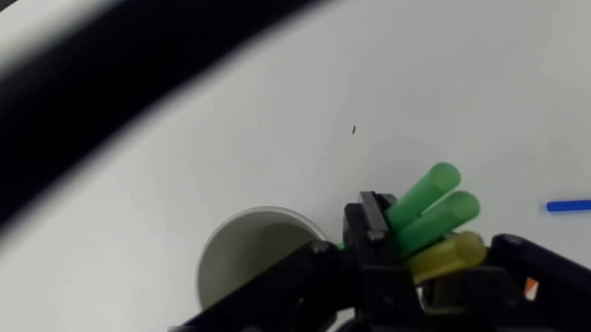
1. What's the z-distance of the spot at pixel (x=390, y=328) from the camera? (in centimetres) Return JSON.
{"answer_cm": 7.9}
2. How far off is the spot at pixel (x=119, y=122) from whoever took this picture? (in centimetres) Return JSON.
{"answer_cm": 39.2}
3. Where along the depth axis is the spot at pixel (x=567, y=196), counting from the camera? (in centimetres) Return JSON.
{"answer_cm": 29.9}
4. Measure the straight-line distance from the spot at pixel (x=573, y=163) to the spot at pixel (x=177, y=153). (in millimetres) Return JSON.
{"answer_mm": 335}
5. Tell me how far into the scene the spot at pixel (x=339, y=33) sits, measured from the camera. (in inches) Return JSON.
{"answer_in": 14.1}
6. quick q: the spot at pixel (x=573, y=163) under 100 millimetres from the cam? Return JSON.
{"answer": false}
